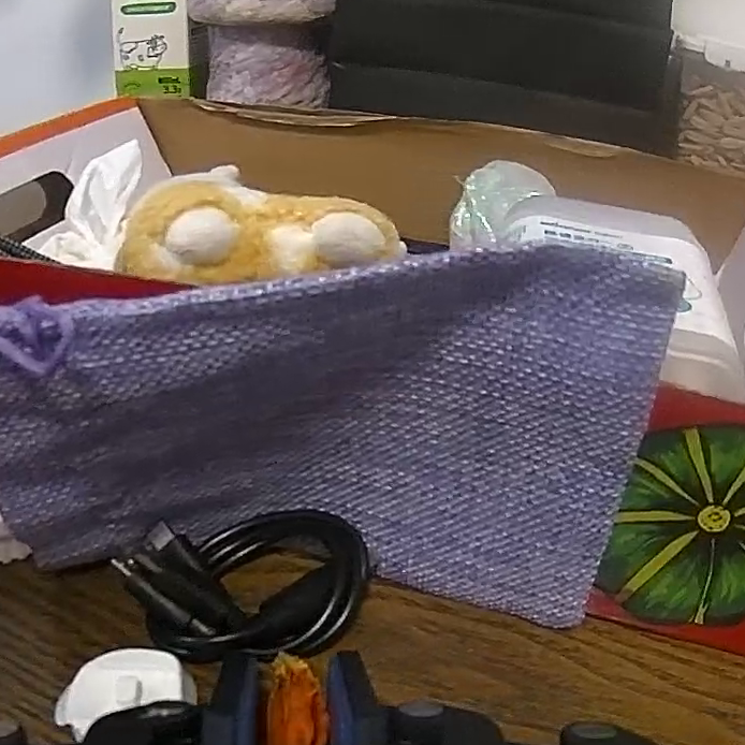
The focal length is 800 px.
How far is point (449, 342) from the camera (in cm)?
14.7
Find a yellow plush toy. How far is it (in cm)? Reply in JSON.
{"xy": [209, 225], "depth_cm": 26.2}
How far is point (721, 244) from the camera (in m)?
0.32
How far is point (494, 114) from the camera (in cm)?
53.1
